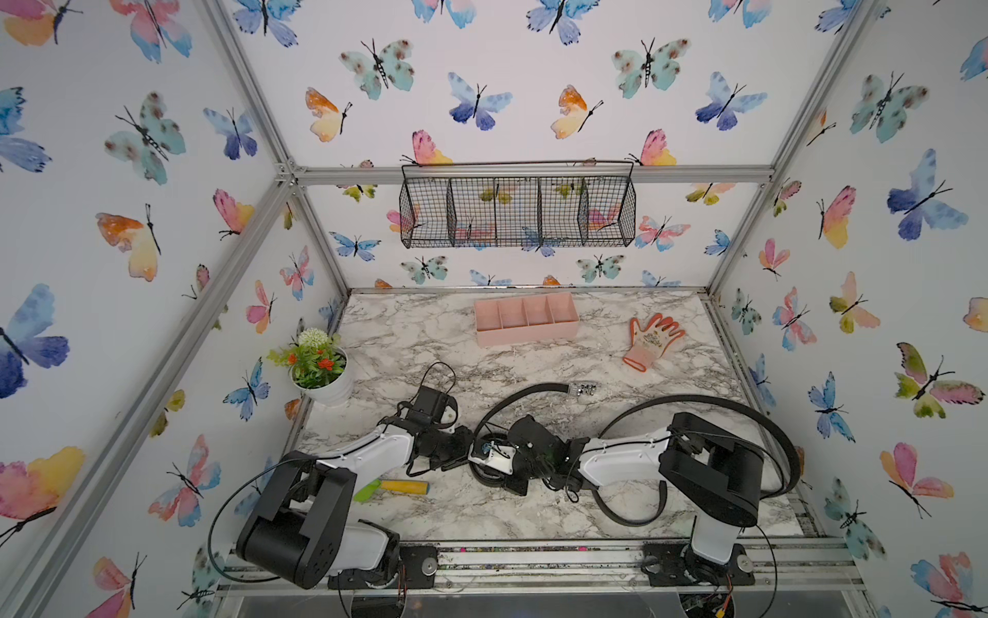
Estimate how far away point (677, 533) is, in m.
0.80
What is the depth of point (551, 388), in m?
1.01
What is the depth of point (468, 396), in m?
1.00
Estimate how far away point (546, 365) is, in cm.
105.0
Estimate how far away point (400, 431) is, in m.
0.64
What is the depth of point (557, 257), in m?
1.21
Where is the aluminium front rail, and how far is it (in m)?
(457, 560), 0.765 m
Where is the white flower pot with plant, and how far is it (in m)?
(317, 360), 0.870 m
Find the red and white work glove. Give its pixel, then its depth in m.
(648, 344), 1.089 m
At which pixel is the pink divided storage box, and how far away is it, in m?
(531, 317), 1.165 m
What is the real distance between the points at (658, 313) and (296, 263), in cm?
103.4
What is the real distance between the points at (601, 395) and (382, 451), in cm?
60.8
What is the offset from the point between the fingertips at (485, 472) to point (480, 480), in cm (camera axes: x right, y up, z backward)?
-1.0, -1.4, 1.1
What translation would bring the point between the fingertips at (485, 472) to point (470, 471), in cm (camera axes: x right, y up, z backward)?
-3.4, -0.4, -1.5
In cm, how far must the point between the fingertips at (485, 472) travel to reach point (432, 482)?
12.2
